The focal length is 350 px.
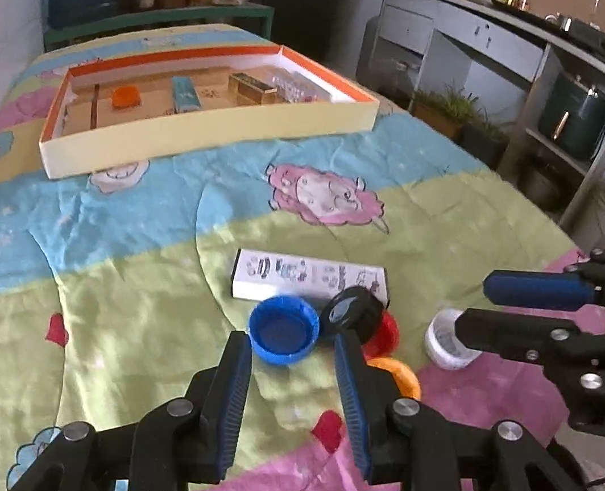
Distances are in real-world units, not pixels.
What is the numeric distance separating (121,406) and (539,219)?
13.86 inches

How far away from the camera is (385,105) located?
0.410m

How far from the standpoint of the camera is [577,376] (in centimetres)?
8.2

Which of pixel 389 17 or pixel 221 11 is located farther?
pixel 389 17

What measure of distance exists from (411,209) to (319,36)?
2.418 metres

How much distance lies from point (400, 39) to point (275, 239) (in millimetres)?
1548

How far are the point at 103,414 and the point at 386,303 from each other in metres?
0.138

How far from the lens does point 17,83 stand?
388 mm

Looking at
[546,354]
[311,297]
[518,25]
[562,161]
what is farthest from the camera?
[562,161]

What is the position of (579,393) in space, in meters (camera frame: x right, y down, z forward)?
(0.085, 0.045, 0.074)

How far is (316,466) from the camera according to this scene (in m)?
0.116

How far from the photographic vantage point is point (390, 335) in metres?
0.157

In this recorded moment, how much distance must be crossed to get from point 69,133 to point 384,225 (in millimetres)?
281

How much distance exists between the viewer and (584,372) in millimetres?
81

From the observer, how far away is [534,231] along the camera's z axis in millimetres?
261

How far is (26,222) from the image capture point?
0.582 feet

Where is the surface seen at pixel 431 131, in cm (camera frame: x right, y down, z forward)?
(14.9, -13.2, 37.1)

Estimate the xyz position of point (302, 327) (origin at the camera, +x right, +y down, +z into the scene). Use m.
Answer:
(0.000, 0.037, 0.155)

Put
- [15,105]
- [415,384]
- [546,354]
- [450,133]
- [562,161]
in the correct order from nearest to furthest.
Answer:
[546,354]
[415,384]
[15,105]
[562,161]
[450,133]

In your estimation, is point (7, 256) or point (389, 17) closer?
point (7, 256)

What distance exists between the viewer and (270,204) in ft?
0.739

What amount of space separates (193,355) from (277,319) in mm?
42

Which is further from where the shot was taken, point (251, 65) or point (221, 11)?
point (221, 11)
